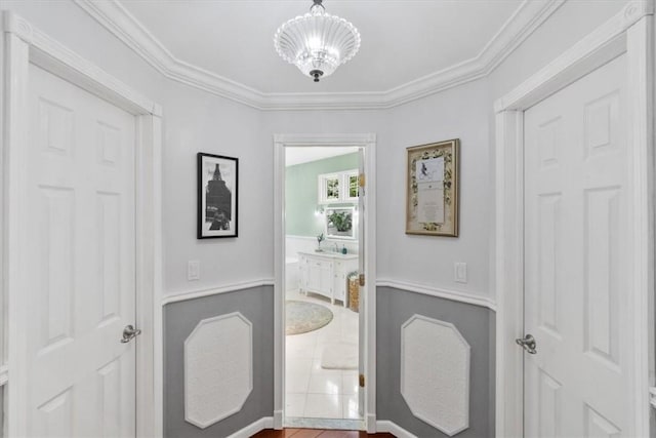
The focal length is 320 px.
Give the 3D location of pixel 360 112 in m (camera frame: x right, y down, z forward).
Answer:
(0.23, -0.77, 2.30)

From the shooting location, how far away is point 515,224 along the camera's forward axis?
1.61 m

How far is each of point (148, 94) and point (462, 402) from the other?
249 cm

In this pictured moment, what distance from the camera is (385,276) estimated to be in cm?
229

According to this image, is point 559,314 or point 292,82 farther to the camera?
point 292,82

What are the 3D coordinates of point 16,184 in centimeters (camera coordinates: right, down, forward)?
(-94, -11, 97)

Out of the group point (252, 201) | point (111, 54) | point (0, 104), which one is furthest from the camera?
point (252, 201)

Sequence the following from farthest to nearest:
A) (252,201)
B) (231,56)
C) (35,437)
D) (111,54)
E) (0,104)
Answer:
(252,201) > (231,56) > (111,54) > (35,437) > (0,104)

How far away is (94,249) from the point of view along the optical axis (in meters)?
1.43

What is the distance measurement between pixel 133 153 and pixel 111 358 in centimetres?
103

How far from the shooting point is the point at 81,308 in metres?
1.36

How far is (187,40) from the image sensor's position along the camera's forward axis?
162cm

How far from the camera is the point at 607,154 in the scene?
43.2 inches

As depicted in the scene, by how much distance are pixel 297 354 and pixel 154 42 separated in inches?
126

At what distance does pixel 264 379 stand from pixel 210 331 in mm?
607

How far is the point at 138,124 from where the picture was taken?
1.69 meters

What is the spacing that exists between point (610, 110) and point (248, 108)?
1.96 metres

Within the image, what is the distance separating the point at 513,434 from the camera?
1614 millimetres

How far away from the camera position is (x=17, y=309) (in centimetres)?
98

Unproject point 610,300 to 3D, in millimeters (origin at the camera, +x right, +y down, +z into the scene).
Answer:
(962, 276, 1087)

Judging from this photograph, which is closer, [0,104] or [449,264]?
[0,104]

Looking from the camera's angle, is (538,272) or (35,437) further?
(538,272)

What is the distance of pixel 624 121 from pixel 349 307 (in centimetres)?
461
